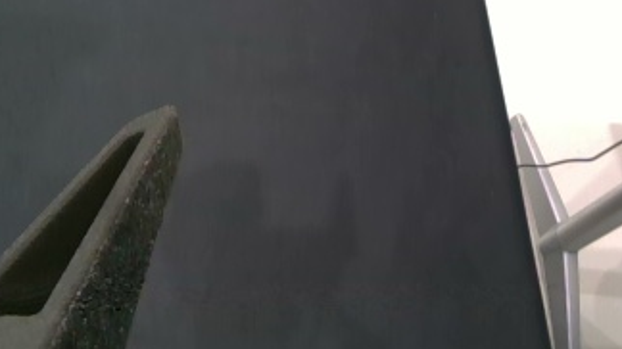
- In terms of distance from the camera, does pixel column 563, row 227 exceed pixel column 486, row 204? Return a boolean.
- true
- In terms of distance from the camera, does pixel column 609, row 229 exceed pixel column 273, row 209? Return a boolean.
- true
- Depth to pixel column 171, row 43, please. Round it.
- 50 cm
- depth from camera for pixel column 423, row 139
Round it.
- 50 cm
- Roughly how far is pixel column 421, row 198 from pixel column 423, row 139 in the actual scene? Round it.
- 5 cm
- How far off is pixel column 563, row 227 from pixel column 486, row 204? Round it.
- 72 cm
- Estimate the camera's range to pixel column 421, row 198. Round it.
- 48 cm
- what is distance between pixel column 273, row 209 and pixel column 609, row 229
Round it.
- 80 cm
